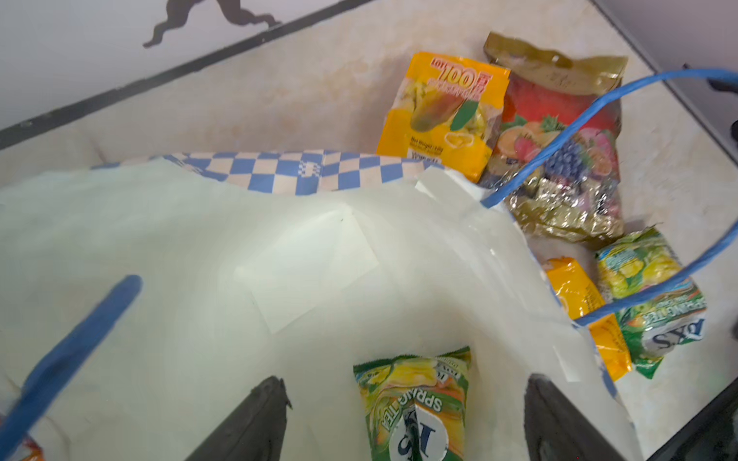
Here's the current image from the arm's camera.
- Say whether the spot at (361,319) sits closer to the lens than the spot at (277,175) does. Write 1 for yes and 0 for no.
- 0
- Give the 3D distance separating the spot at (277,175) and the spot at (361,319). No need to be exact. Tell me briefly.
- Roughly 26 centimetres in a straight line.
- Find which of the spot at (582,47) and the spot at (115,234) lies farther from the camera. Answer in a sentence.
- It would be the spot at (582,47).
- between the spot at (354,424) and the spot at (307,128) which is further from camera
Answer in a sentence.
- The spot at (307,128) lies farther out.
